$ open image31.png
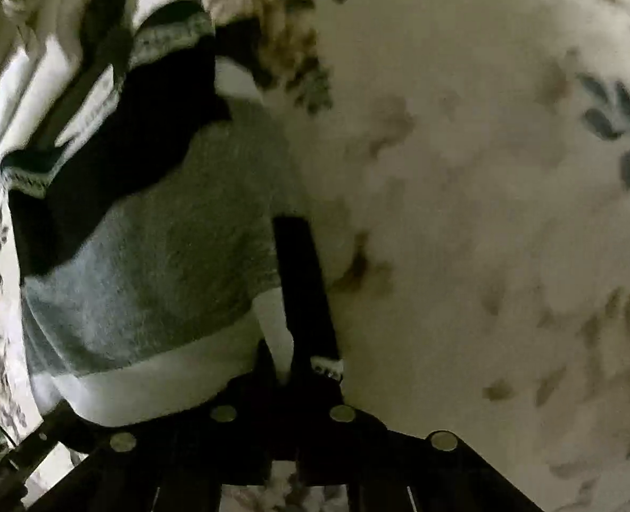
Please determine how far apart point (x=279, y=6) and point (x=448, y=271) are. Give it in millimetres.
219
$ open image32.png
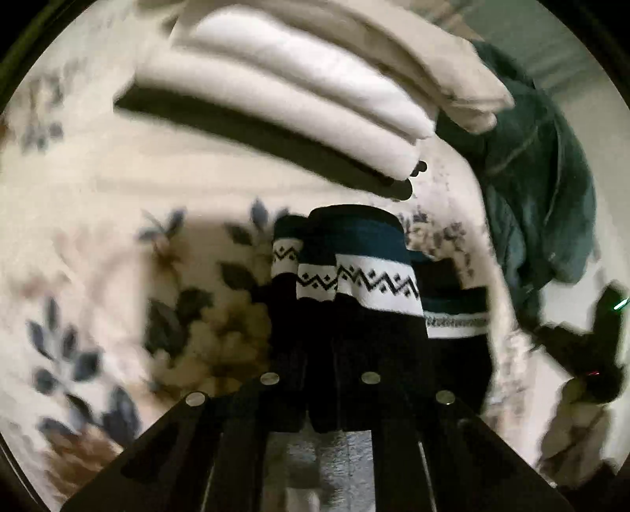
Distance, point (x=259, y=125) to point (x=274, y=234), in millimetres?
93
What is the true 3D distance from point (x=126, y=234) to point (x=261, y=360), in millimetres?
126
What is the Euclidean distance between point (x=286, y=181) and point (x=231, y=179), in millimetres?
47
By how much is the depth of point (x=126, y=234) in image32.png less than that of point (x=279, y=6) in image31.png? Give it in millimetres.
71
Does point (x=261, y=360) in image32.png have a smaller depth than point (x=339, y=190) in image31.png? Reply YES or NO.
YES
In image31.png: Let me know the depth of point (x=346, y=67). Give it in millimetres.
178
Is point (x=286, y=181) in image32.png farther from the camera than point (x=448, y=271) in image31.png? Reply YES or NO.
YES
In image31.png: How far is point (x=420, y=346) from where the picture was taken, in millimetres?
171
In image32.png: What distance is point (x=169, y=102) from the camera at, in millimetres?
135
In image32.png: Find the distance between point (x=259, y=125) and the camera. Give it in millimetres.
168
